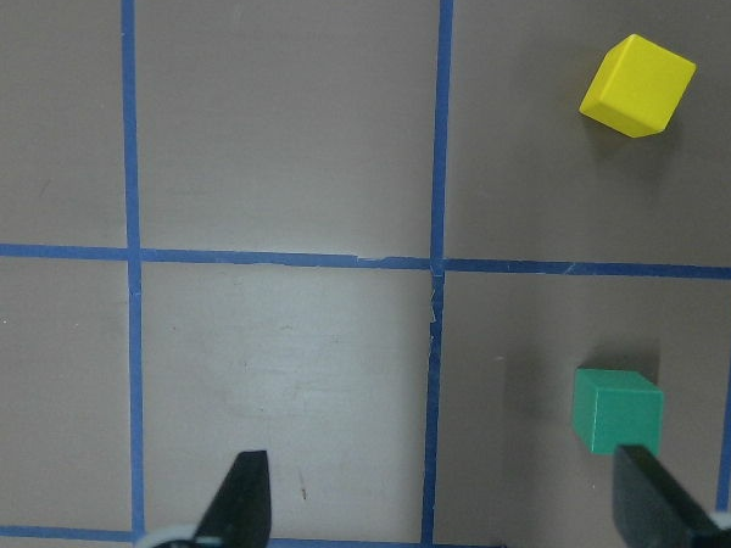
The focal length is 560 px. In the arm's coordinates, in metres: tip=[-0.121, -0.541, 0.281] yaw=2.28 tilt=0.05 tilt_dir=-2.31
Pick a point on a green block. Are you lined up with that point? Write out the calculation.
Green block: at (618, 407)
Going straight down, the gripper lands at: (414, 308)
Offset right in the image: about 0.143 m
Offset up in the image: about -0.066 m
Image right, in the arm's axes = (cos(yaw), sin(yaw)) = (cos(2.28), sin(2.28)) = (-0.651, 0.759)
Image up, in the arm's axes = (-sin(yaw), cos(yaw)) = (-0.759, -0.651)
Move = offset right * image right + offset up * image up = 0.143 * (-0.651, 0.759) + (-0.066) * (-0.759, -0.651) = (-0.043, 0.152) m
Target = tip + move = (-0.121, -0.541) + (-0.043, 0.152) = (-0.164, -0.389) m
Length of the move = sqrt((-0.043)^2 + 0.152^2) = 0.158 m
Lined up (within 0.02 m)? 0.158 >= 0.02, so no
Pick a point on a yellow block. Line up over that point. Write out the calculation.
Yellow block: at (640, 82)
Going straight down, the gripper lands at: (414, 308)
Offset right in the image: about 0.152 m
Offset up in the image: about 0.158 m
Image right, in the arm's axes = (cos(yaw), sin(yaw)) = (cos(2.28), sin(2.28)) = (-0.651, 0.759)
Image up, in the arm's axes = (-sin(yaw), cos(yaw)) = (-0.759, -0.651)
Move = offset right * image right + offset up * image up = 0.152 * (-0.651, 0.759) + 0.158 * (-0.759, -0.651) = (-0.219, 0.013) m
Target = tip + move = (-0.121, -0.541) + (-0.219, 0.013) = (-0.340, -0.528) m
Length of the move = sqrt((-0.219)^2 + 0.013^2) = 0.219 m
Lined up before the move (within 0.02 m)? 0.219 >= 0.02, so no
